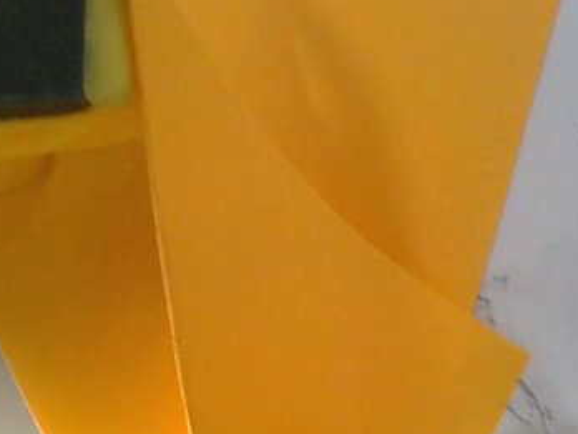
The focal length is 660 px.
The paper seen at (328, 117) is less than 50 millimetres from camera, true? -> no
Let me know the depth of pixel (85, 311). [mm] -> around 104 millimetres
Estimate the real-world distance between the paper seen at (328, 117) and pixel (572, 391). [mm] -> around 63 millimetres
